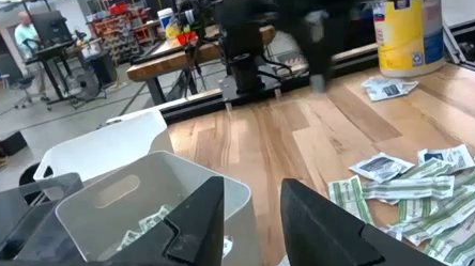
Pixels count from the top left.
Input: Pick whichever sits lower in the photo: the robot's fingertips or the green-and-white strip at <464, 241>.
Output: the green-and-white strip at <464, 241>
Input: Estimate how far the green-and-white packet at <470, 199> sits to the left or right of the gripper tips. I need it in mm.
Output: right by 201 mm
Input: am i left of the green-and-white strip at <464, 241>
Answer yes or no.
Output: yes
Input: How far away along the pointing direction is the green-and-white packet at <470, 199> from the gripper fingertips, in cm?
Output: approx. 16.7 cm
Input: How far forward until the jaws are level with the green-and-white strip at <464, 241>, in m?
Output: approx. 0.124 m
